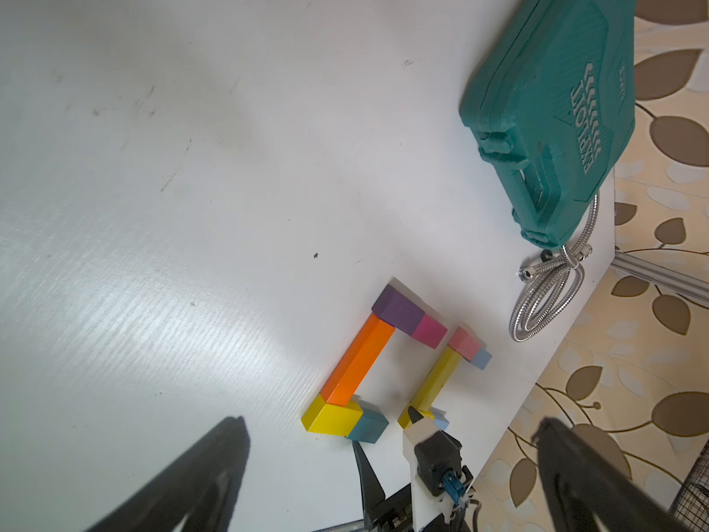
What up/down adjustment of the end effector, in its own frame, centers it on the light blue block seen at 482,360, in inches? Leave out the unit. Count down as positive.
9.5
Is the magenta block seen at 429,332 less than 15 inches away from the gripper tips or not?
yes
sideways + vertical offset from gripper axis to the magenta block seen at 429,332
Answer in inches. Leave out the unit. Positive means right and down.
1.7, 5.1
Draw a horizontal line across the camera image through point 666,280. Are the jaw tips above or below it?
below
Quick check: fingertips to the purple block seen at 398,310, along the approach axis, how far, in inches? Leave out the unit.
7.0
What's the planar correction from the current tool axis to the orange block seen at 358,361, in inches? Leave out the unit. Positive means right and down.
-1.3, 4.6
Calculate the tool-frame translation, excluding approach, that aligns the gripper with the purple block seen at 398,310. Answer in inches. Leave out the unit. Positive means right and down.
0.2, 3.2
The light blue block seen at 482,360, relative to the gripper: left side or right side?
right
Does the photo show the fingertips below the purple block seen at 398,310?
yes
